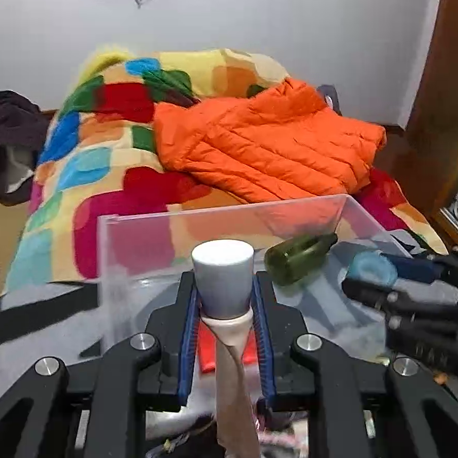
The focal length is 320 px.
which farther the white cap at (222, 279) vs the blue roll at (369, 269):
the blue roll
